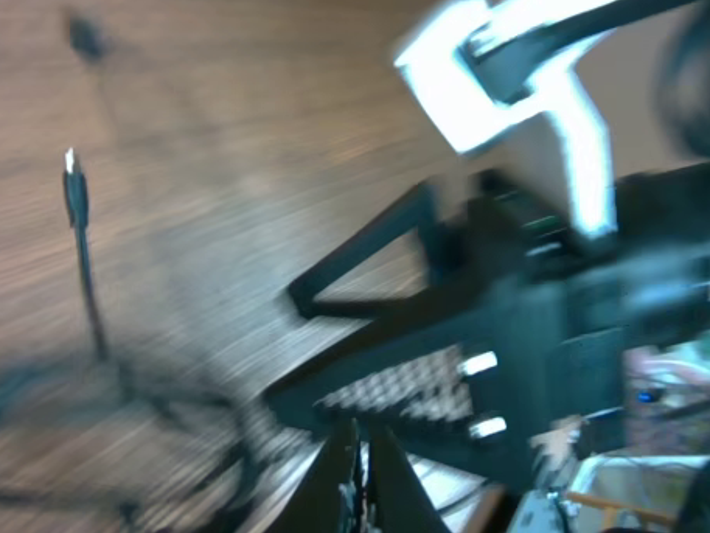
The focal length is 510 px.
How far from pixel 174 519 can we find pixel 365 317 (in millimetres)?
165

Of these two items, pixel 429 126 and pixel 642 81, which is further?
pixel 642 81

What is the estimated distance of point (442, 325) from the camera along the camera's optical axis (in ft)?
0.417

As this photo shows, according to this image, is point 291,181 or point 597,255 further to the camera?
point 291,181

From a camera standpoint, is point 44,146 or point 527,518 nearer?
point 44,146

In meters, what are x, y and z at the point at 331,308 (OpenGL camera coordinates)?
(-0.010, -0.018, -0.212)

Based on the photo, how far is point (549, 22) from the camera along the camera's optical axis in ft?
0.407

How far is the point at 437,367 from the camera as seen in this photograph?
0.142m

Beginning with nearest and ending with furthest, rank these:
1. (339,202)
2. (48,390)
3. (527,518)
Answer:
(48,390) → (339,202) → (527,518)

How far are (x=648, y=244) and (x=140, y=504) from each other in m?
0.263

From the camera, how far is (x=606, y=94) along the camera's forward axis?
0.691 m

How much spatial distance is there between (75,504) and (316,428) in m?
0.167

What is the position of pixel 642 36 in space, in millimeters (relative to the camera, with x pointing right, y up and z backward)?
(381, 304, -650)

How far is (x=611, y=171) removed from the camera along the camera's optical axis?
2.296 ft

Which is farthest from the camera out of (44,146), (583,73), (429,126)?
(583,73)

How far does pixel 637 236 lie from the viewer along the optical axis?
14.1 cm

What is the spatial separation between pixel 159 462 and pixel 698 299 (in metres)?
0.261

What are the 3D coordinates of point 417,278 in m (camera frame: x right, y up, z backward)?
(0.057, -0.011, -0.458)

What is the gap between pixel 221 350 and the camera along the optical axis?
0.312 meters

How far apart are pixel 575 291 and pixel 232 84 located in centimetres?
31.3

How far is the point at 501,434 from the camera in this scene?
14.0 centimetres

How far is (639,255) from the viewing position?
13.9cm

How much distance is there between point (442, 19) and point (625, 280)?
8.6 centimetres
